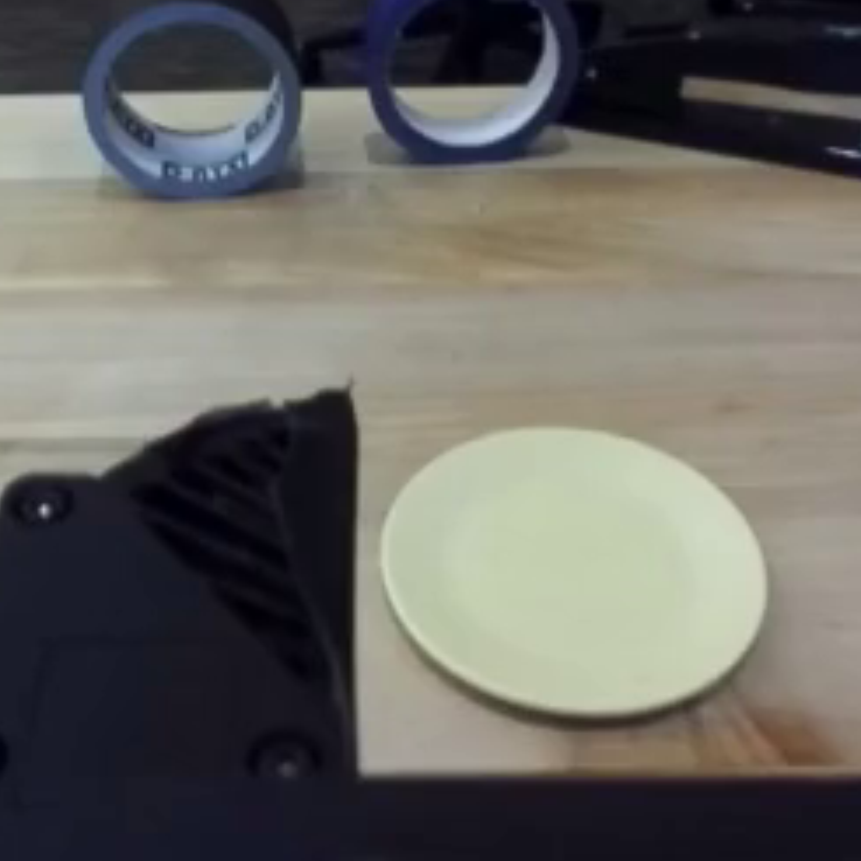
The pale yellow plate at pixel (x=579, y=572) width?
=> About 115 millimetres, judging by the image.
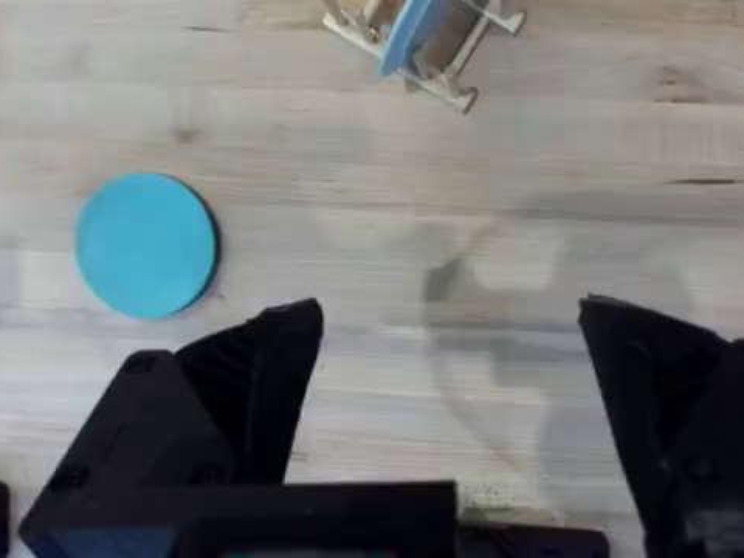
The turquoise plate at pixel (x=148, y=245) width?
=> About 121 millimetres, judging by the image.
